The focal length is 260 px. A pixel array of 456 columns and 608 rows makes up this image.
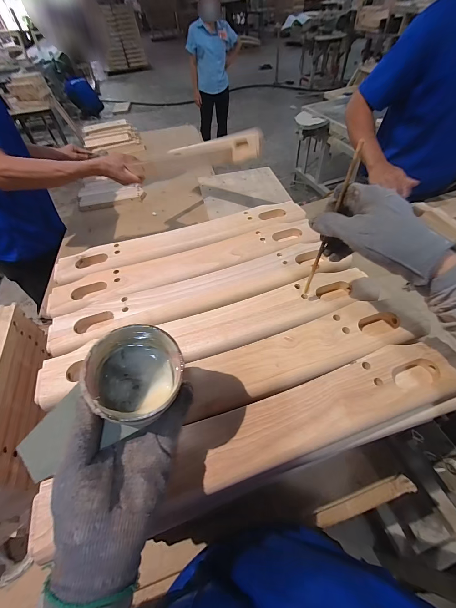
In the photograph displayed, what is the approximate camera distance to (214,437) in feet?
0.903

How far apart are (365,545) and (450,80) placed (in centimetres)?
165.3

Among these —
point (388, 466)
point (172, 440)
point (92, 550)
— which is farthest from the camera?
point (388, 466)

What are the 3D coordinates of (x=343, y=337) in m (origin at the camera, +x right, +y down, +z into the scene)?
(0.154, 0.045, 0.344)

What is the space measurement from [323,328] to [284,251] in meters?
0.169

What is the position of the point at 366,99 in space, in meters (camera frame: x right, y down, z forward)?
(0.460, -0.677, 0.858)

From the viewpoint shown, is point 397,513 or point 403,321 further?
point 397,513

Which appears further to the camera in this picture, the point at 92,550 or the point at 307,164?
the point at 307,164

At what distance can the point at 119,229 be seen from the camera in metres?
1.051

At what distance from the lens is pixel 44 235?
3.054ft

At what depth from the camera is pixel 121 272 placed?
0.456m

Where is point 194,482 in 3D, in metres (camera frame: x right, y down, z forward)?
(-0.034, 0.177, 0.257)

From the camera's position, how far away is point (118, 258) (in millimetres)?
481

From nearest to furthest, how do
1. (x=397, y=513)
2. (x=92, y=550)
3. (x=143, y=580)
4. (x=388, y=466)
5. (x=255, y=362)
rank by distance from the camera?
(x=92, y=550) < (x=255, y=362) < (x=143, y=580) < (x=388, y=466) < (x=397, y=513)

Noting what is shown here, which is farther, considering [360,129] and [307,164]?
[307,164]

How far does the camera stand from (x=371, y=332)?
367mm

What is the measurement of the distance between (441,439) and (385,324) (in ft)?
1.086

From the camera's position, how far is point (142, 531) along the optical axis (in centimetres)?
19.6

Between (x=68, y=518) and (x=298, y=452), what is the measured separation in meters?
0.203

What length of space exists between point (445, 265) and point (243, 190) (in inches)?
41.53

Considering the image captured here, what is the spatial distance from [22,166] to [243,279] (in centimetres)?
69.6

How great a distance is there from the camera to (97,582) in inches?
6.99

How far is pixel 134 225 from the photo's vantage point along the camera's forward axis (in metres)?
1.058
